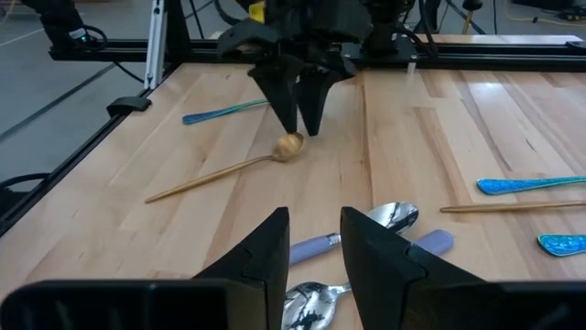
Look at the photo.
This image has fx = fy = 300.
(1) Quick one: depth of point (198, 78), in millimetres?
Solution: Its depth is about 515 mm.
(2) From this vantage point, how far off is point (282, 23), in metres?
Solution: The depth is 0.307 m.
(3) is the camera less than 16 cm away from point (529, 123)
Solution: no
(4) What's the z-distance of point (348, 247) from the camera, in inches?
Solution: The camera is 3.8 in from point (348, 247).
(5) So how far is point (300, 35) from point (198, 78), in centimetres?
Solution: I'd say 27.2 cm.
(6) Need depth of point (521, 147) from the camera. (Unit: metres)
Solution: Close to 0.340 m.
